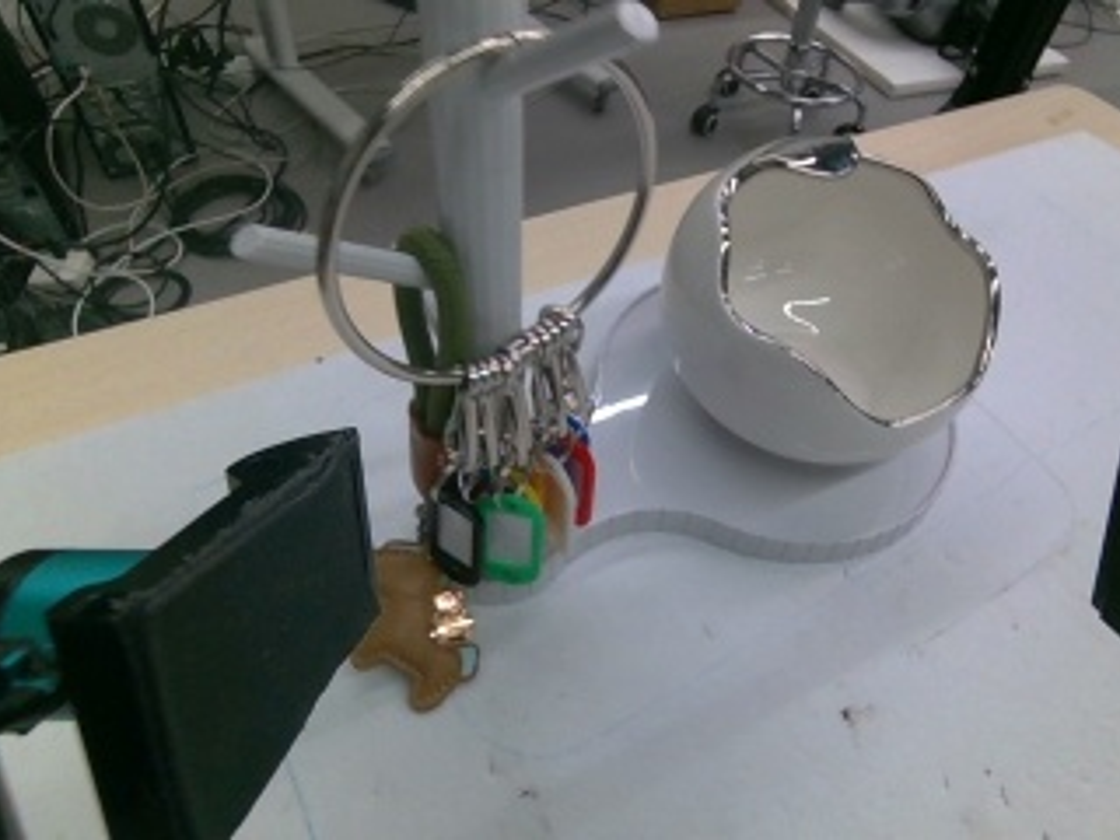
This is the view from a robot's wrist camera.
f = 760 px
### Any idea how wide the white eggshell-shaped ceramic bowl at (831, 285) is?
A: 129 mm
B: 561 mm
C: 269 mm
D: 1171 mm
A

### Check which of the small gold charm at (418, 638) and the white eggshell-shaped ceramic bowl at (831, 285) is farther from the camera.
A: the white eggshell-shaped ceramic bowl
B: the small gold charm
A

